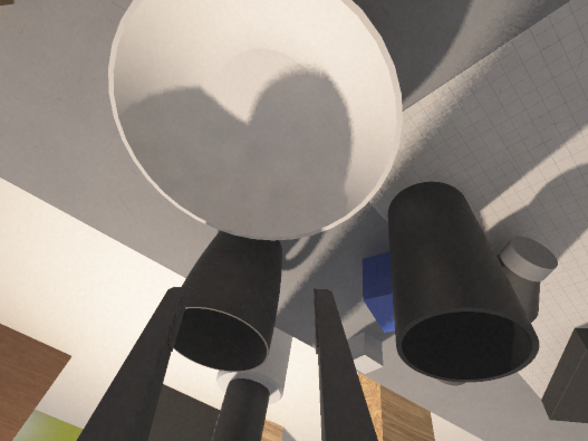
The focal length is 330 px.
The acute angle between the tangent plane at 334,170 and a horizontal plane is 45°.
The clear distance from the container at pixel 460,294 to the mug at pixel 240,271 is 0.086 metres.
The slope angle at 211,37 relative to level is 35°.
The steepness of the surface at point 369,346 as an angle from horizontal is 90°.
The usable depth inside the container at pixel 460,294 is 0.102 metres.
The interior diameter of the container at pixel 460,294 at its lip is 0.060 metres.
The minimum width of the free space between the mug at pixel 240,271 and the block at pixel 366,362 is 0.099 metres.
